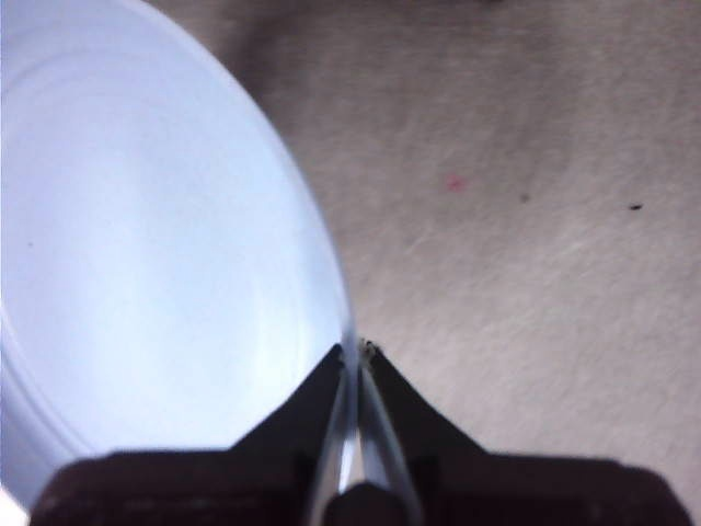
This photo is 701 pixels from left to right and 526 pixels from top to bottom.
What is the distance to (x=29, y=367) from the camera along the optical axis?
0.682 ft

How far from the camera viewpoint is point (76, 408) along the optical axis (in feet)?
0.67

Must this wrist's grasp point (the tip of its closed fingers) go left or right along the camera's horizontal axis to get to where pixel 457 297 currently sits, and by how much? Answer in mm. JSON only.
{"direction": "right", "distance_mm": 55}

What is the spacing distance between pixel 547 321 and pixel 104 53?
0.24 meters

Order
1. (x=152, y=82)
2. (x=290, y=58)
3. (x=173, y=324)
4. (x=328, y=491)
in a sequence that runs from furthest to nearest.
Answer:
(x=290, y=58)
(x=173, y=324)
(x=152, y=82)
(x=328, y=491)

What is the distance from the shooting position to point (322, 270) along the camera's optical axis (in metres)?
0.17

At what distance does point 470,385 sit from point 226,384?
0.16 m

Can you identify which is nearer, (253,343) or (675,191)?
(253,343)

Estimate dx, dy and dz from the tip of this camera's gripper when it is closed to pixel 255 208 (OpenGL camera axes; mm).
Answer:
(-36, 47, -42)

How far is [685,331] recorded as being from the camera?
0.25 metres

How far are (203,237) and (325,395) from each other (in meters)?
0.10

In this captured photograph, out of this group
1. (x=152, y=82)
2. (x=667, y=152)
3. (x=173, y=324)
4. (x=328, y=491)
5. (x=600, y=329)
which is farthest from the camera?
(x=600, y=329)

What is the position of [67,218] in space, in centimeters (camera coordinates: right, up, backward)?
(-11.1, 1.6, -18.8)

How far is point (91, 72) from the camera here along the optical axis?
167 millimetres

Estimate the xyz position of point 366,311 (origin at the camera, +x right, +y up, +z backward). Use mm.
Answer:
(4, -30, -297)

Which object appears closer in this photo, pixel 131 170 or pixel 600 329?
pixel 131 170

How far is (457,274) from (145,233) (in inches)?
6.56

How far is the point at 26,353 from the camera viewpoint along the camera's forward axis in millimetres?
207

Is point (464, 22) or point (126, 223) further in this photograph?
point (464, 22)

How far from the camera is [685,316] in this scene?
252 millimetres

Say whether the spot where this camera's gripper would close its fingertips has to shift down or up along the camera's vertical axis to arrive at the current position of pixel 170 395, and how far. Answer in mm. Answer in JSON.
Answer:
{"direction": "down", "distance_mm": 22}

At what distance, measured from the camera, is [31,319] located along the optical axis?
0.666 ft

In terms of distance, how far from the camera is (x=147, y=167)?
0.571ft

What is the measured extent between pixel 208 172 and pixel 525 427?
22.3 cm

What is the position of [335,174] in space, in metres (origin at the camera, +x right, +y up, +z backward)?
(-0.014, 0.051, -0.289)

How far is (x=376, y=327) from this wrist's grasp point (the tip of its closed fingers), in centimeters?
17.4
